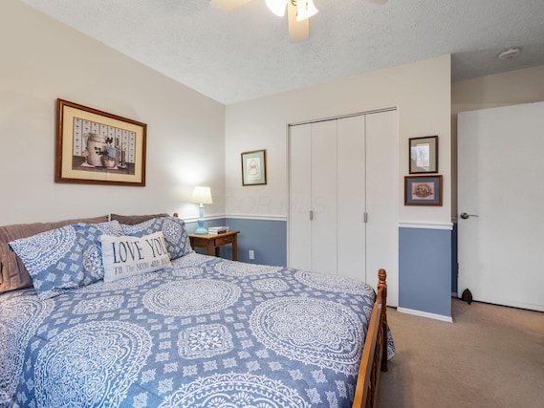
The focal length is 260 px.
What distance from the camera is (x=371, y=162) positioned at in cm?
281

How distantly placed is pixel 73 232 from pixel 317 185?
7.90 ft

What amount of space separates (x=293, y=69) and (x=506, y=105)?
2337 millimetres

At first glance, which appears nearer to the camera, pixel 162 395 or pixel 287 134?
pixel 162 395

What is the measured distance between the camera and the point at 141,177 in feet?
8.06

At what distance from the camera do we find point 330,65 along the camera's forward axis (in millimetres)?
2593

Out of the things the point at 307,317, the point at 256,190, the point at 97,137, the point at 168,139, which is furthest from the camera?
the point at 256,190

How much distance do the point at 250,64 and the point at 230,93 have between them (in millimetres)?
738

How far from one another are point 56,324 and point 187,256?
1.17m

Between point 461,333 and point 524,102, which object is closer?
point 461,333

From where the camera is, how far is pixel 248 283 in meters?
1.57

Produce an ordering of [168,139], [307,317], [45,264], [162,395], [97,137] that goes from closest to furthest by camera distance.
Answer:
1. [162,395]
2. [307,317]
3. [45,264]
4. [97,137]
5. [168,139]

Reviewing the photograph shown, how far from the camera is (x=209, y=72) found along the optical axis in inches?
105

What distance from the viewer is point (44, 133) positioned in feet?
5.87

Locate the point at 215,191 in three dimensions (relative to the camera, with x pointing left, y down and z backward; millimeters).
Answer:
(774, -169, -3463)

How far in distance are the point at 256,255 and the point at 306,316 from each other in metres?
2.40

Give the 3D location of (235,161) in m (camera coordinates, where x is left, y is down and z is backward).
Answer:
(0.52, -0.59, -3.57)

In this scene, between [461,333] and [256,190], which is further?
[256,190]

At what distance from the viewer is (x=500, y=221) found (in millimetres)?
2749

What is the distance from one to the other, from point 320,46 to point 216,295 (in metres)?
2.20

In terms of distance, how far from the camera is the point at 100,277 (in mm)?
1567

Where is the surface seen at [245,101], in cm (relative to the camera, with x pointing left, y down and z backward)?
(37, -140, -349)

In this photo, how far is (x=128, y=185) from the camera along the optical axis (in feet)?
7.72
